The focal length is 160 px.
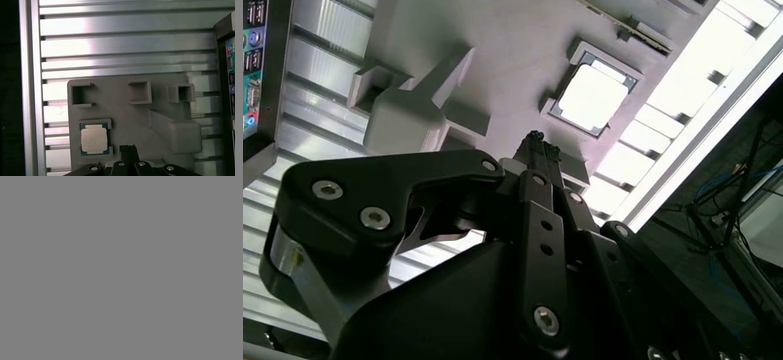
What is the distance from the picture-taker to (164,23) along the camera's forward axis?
30.4 centimetres

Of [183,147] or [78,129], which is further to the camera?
[78,129]

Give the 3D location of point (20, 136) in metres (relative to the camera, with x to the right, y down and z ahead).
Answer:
(-0.668, 0.334, 1.114)

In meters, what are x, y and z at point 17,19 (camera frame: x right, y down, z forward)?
(-0.697, -0.474, 1.130)

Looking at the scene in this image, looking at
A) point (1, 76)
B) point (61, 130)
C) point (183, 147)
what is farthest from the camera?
point (1, 76)

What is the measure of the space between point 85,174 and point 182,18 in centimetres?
31.0

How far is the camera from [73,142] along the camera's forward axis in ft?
0.944

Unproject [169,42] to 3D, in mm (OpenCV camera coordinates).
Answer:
(97, -85, 303)

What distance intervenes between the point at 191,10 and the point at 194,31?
0.039 m

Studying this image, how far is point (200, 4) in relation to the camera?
0.306 metres

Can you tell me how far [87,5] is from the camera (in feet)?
0.995

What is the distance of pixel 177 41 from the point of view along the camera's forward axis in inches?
11.94

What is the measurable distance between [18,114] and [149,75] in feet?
3.684

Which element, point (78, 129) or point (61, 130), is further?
point (61, 130)

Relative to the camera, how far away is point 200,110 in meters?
0.300

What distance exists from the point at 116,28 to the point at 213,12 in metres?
0.187

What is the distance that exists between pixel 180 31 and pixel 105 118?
0.698 ft

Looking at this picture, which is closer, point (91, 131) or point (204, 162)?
point (91, 131)

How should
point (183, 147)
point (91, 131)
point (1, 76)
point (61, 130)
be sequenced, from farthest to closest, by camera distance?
point (1, 76)
point (61, 130)
point (91, 131)
point (183, 147)

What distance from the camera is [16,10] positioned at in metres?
1.135

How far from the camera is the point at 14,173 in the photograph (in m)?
1.107

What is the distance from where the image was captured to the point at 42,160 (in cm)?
29.2

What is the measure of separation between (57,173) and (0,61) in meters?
1.146
